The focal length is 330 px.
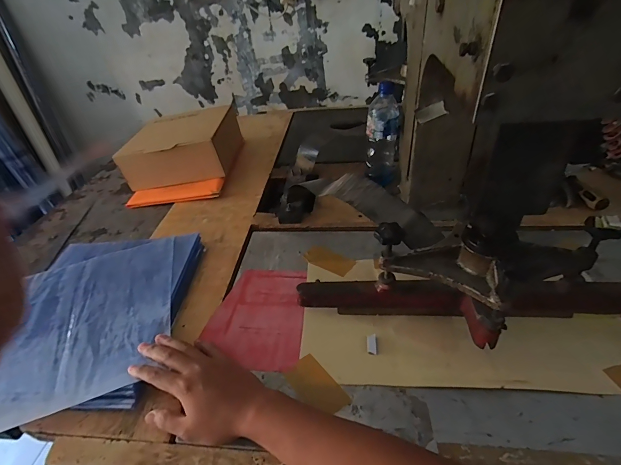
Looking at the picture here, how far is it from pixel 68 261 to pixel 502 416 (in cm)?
77.4

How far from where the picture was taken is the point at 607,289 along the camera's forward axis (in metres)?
0.448

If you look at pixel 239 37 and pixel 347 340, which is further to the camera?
pixel 239 37

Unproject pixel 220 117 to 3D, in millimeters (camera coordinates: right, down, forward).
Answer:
(-236, -303, 876)

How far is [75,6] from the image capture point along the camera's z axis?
158.8 cm

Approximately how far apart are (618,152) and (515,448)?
491 mm

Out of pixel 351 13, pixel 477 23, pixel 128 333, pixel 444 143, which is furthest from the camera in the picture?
pixel 351 13

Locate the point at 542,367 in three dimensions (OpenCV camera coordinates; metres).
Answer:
(0.292, 0.170, 0.418)

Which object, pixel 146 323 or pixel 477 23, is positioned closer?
pixel 477 23

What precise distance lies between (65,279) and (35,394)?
0.747 feet

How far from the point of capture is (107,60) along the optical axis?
1737mm

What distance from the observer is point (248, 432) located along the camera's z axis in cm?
36.0

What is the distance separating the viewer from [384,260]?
16.94 inches

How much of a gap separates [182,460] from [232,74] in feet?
5.615

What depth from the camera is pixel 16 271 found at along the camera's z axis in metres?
0.298

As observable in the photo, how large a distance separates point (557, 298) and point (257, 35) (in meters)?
1.618

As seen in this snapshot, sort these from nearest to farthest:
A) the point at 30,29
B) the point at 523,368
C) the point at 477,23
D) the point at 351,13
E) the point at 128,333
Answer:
the point at 477,23 → the point at 523,368 → the point at 128,333 → the point at 351,13 → the point at 30,29

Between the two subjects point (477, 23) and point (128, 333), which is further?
point (128, 333)

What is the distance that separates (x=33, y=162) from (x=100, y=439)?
6.016 ft

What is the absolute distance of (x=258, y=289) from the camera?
1.874ft

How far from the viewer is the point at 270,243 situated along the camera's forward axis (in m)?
0.664

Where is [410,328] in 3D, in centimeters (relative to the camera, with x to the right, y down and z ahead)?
(14.5, 13.9, 48.2)

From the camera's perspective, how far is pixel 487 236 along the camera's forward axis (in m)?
0.392
